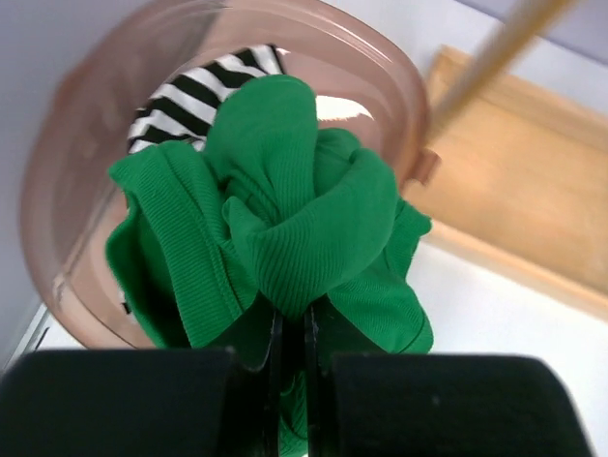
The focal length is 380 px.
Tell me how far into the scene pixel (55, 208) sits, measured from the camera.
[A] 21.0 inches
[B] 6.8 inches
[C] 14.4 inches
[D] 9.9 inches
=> [C]
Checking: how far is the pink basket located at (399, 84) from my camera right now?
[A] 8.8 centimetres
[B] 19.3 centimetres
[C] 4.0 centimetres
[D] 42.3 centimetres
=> [D]
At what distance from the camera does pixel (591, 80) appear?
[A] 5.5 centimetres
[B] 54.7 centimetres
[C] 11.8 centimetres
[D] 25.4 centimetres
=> [B]
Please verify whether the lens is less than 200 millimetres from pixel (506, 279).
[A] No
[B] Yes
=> [A]
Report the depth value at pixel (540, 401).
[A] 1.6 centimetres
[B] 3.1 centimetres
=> [B]
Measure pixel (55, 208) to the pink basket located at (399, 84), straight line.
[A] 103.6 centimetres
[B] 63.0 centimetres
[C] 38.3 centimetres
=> [C]
